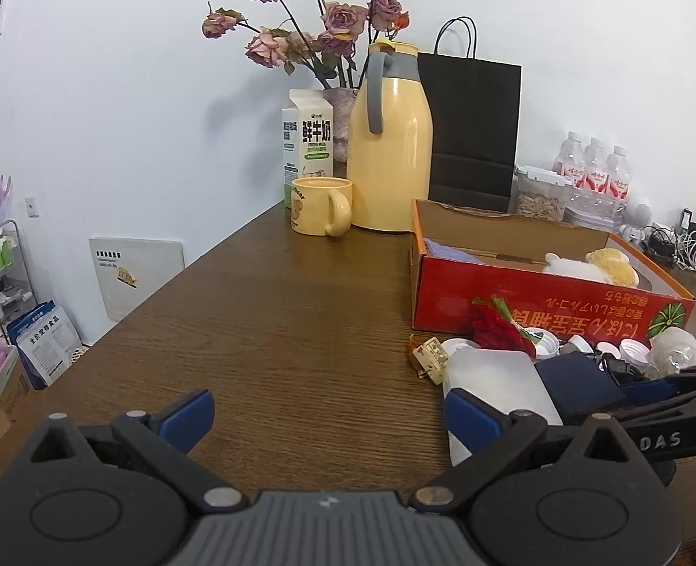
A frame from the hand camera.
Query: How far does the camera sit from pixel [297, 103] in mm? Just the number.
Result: 590
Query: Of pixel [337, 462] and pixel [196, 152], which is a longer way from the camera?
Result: pixel [196, 152]
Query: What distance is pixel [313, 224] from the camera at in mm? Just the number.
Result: 543
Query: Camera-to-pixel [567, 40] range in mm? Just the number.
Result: 567
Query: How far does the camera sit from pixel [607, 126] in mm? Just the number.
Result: 627
